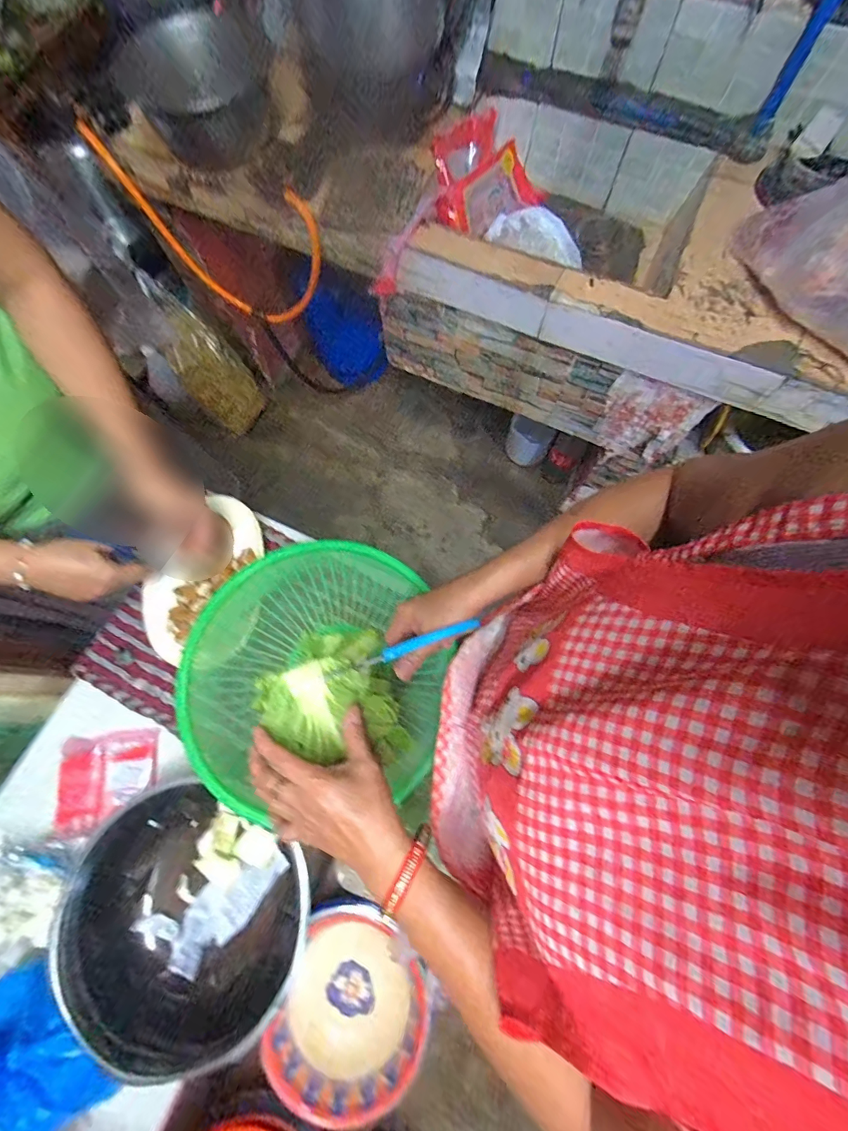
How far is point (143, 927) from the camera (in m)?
0.448
